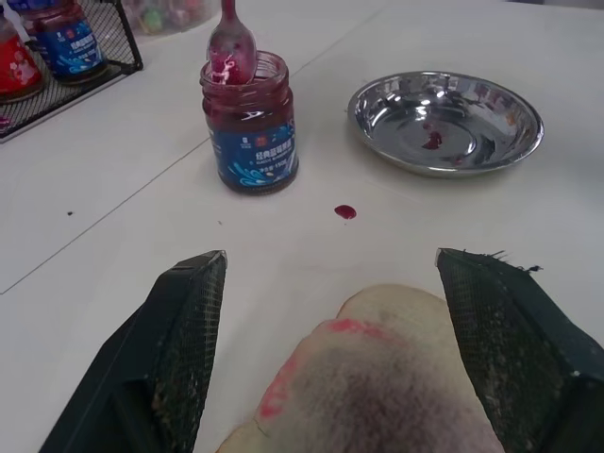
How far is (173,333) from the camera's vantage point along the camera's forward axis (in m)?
0.065

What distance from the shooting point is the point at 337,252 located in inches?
8.99

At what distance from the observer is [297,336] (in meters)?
0.191

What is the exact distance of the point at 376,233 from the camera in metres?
0.237

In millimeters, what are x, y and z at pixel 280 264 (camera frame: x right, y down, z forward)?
(-12, 20, 225)

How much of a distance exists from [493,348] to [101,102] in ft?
1.377

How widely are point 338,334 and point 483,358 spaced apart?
0.099 meters

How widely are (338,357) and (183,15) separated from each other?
0.514 m

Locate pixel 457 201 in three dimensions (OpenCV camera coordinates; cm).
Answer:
(10.7, -2.1, 25.4)

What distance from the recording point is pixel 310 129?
12.76 inches

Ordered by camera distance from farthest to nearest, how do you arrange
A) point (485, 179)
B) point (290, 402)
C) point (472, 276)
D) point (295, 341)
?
point (485, 179), point (295, 341), point (290, 402), point (472, 276)

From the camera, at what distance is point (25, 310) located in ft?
0.698

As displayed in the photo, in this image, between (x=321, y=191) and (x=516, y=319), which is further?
(x=321, y=191)

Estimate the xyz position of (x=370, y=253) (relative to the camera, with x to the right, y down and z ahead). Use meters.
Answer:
(0.042, 0.013, 0.226)

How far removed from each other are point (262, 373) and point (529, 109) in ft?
0.890

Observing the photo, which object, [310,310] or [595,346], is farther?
[310,310]

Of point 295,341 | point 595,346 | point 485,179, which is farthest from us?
point 485,179

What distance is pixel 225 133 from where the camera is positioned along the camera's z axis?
0.229 metres

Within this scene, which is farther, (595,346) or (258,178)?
(258,178)

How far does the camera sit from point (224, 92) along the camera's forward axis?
0.213 metres

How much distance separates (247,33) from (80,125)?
222 mm

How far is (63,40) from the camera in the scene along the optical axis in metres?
0.368

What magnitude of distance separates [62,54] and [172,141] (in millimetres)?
174
